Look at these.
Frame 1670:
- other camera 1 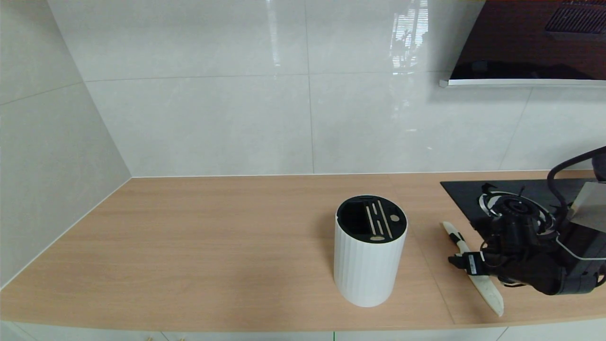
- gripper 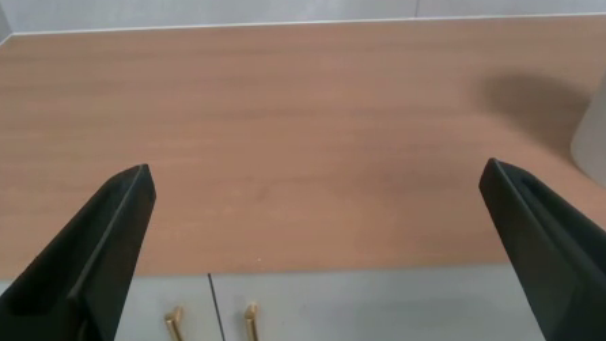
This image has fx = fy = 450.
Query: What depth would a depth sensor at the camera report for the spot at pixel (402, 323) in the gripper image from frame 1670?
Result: Around 475 millimetres.
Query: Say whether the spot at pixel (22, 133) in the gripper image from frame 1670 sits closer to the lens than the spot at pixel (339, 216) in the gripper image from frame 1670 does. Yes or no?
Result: No.
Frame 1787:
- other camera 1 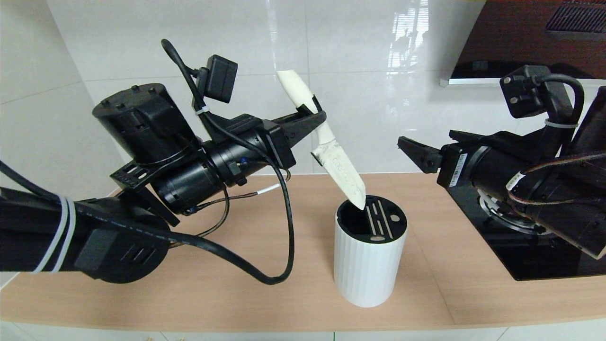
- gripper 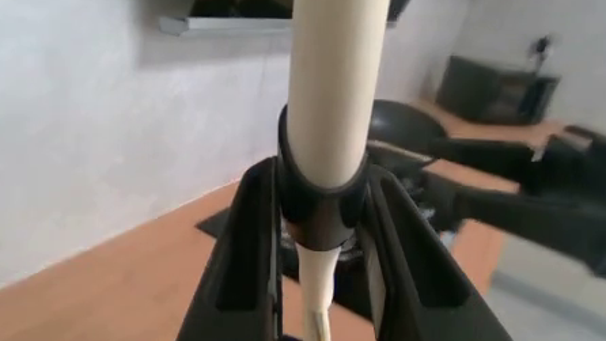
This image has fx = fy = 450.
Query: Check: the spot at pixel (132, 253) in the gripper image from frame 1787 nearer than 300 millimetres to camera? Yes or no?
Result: No.
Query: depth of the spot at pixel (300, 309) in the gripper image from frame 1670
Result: Around 439 millimetres.
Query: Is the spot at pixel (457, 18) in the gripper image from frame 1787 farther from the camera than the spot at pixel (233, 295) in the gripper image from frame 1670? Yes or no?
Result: Yes.
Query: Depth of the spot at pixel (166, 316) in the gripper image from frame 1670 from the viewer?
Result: Around 433 millimetres.
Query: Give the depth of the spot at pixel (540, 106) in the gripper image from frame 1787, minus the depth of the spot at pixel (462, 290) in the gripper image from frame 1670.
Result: 1203 millimetres.
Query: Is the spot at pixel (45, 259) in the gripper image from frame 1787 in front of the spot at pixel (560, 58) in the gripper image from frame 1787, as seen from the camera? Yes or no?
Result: Yes.
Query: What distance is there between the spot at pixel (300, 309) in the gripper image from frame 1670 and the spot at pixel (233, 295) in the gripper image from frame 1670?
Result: Around 71 millimetres.
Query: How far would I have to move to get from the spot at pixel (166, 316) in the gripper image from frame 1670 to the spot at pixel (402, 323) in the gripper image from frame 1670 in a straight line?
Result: Around 250 millimetres.
